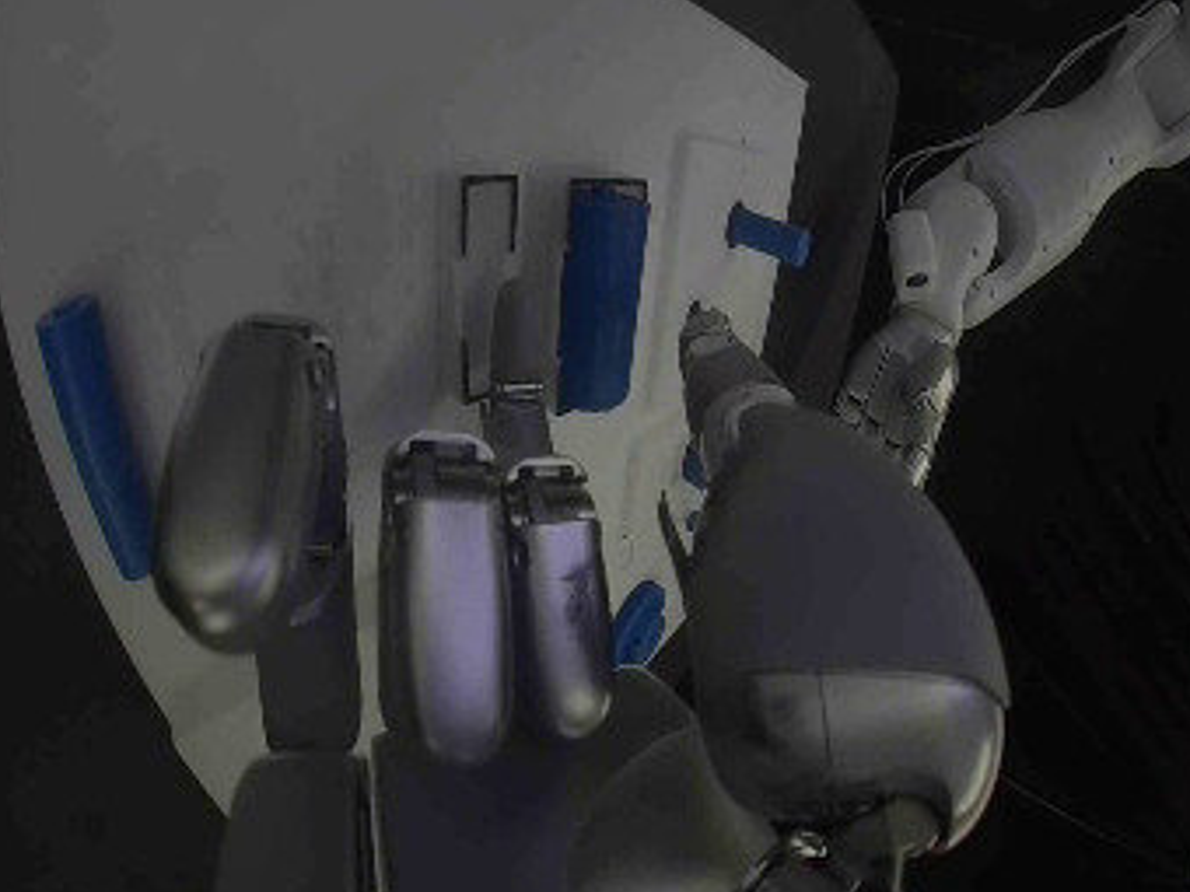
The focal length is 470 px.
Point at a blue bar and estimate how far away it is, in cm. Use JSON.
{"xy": [600, 288], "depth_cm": 14.8}
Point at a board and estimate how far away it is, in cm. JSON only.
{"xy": [309, 54], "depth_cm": 8.5}
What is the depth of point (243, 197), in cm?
8.4
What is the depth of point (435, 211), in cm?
12.5
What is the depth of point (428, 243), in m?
0.126
